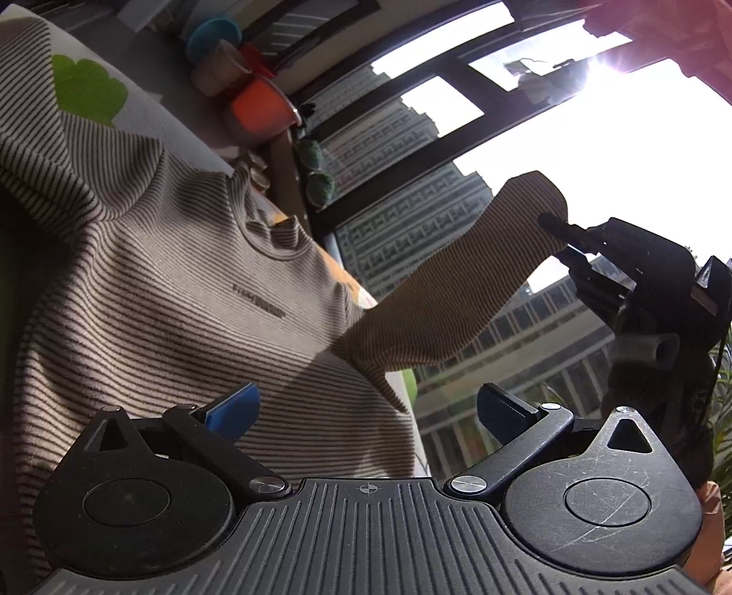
Question: How far is the beige striped long-sleeve shirt at (192, 293) from where the picture was taken?
a: 8 cm b: 33 cm c: 65 cm d: 17 cm
Answer: d

Question: Estimate how far the spot at (297, 228) lies from the beige striped long-sleeve shirt at (192, 293) in the physical scene.
a: 64 cm b: 32 cm c: 128 cm d: 16 cm
Answer: d

Question: Depth difference? the spot at (428, 125) vs. the spot at (227, 381).
a: 123 cm b: 336 cm c: 203 cm
Answer: a

Question: What distance separates the spot at (578, 112) from the camera?
a: 201 cm b: 28 cm c: 105 cm d: 54 cm
Answer: c

Question: If I drew a straight line from the spot at (269, 118) to the spot at (201, 207), how long would it be?
a: 114 cm b: 165 cm
Answer: b

Question: From where this photo was taken, how far away is the spot at (326, 422)?
a: 22 cm b: 35 cm
Answer: a

